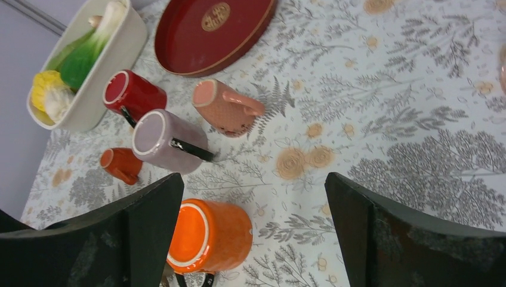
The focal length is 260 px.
1. In the camera image, the mug at (229, 110) is absent from which side of the red cup at (132, 95): left or right?
Left.
2. To swap the places of the red cup at (132, 95) and the mug at (229, 110), which way in the image must the mug at (229, 110) move, right or left?
Left.
